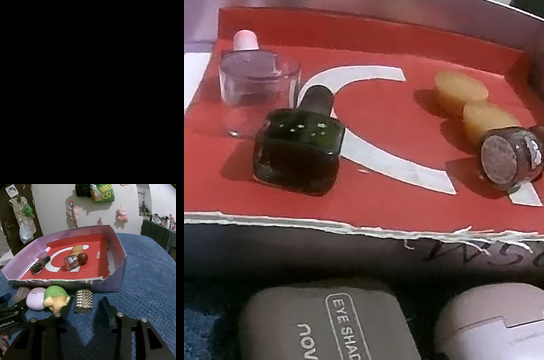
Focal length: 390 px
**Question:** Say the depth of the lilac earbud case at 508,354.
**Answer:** 9.7 cm, roughly.

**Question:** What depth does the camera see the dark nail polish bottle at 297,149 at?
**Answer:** It's 15.2 cm away.

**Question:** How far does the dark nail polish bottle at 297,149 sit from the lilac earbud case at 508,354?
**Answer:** My estimate is 10.4 cm.

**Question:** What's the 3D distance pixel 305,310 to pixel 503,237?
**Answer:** 6.0 cm

